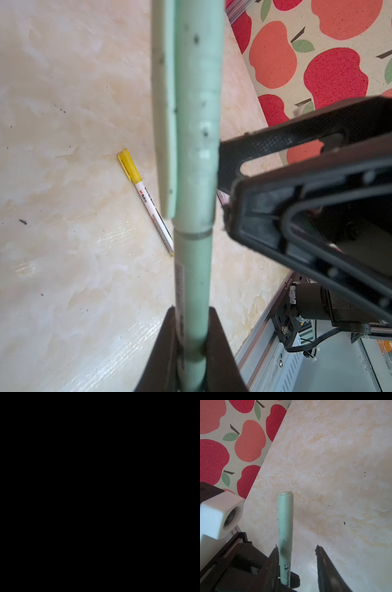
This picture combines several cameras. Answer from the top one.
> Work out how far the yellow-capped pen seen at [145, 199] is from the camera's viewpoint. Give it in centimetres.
27.1 cm.
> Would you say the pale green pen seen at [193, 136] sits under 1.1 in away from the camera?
no
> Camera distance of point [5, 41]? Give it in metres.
Close to 0.210 m.
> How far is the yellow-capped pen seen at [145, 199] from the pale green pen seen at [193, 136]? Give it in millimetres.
They're about 230 mm apart.
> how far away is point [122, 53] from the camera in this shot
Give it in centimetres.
31.9 cm from the camera.
